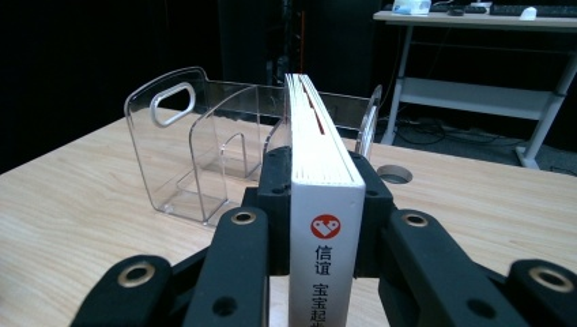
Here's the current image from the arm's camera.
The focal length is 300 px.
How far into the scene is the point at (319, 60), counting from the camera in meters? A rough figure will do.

1.8

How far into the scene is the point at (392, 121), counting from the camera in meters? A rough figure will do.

1.8

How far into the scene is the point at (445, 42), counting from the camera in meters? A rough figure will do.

1.6

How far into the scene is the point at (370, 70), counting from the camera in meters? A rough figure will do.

1.7

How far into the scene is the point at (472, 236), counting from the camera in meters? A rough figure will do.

0.3

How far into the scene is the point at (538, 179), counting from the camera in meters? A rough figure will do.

0.4

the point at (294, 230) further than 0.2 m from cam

no

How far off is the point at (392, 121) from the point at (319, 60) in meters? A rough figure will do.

0.6

